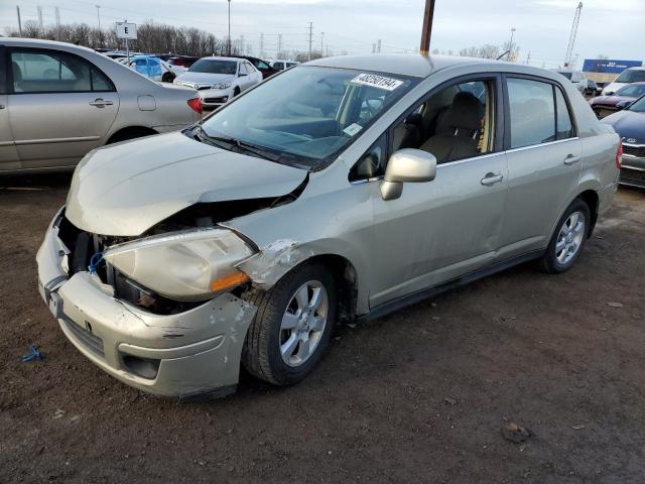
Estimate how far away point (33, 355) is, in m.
3.078
